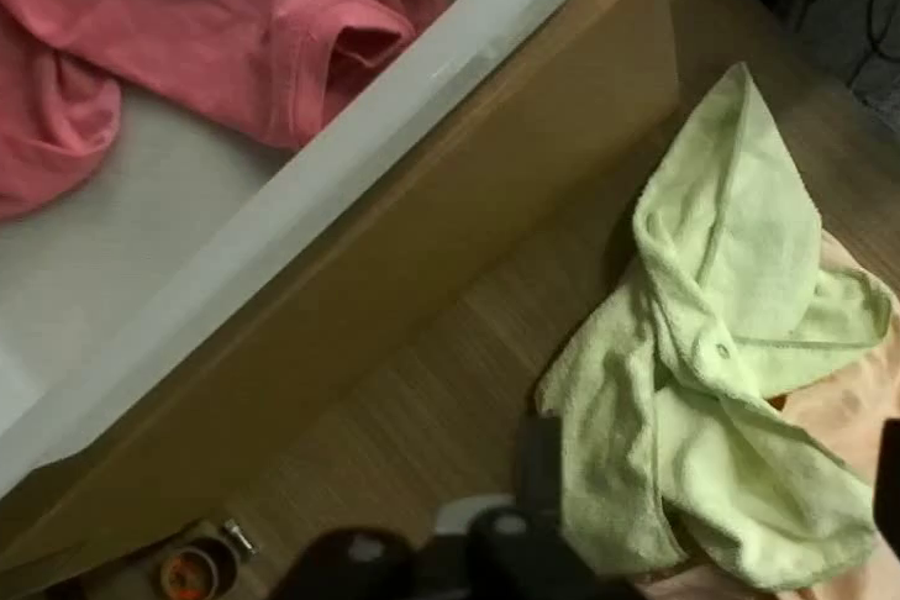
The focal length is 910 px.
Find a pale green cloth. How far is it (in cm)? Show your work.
Location: (729, 322)
Opposite edges: (700, 544), (733, 67)
Size in pixels = √((733 − 700)² + (544 − 67)²) = 478 px
Actual size ≈ 31.2 cm
Depth = focal length × actual size / size in pixels = 910 × 31.2 / 478 = 59.4 cm
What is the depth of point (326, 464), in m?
0.659
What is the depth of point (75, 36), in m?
0.382
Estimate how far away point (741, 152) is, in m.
0.589
